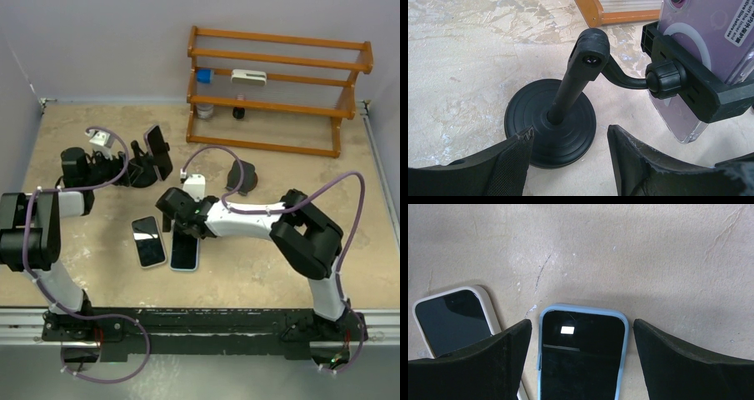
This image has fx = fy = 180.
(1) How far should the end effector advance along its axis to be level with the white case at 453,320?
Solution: 0.7 cm
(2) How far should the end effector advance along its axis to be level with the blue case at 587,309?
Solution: 0.6 cm
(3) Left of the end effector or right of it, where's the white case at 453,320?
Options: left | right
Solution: left
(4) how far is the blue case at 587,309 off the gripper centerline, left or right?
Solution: 0.4 cm to the right
